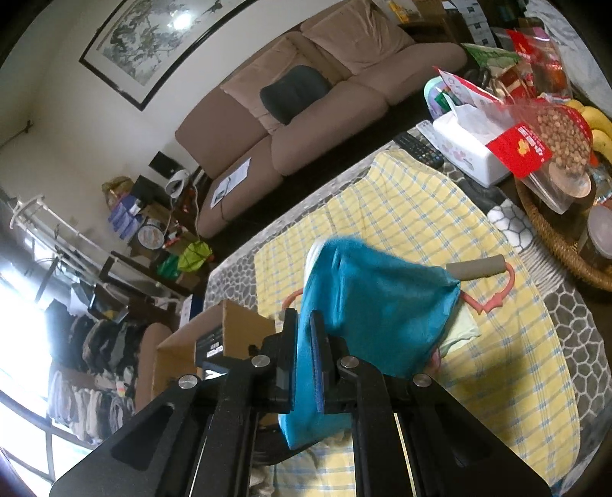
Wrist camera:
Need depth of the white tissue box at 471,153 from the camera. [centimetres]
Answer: about 30.6 centimetres
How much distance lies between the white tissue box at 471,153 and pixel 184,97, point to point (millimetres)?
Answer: about 1848 millimetres
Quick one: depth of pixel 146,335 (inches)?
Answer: about 38.0 inches
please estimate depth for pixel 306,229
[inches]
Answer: about 23.9 inches
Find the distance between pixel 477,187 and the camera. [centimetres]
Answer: about 33.9 centimetres
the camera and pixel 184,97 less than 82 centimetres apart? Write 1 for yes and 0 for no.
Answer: 0
